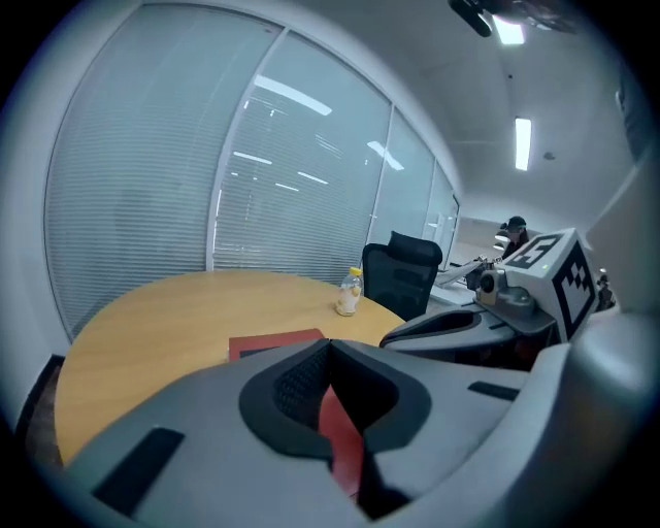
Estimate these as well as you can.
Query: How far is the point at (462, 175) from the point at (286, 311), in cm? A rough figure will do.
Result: 415
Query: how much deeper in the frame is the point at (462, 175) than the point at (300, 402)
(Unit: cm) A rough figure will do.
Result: 241
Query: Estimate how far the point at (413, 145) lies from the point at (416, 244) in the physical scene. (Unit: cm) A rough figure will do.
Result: 136
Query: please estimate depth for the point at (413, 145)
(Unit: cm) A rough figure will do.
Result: 133
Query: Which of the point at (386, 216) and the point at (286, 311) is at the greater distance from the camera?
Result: point at (386, 216)
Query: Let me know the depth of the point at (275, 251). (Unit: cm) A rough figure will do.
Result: 87
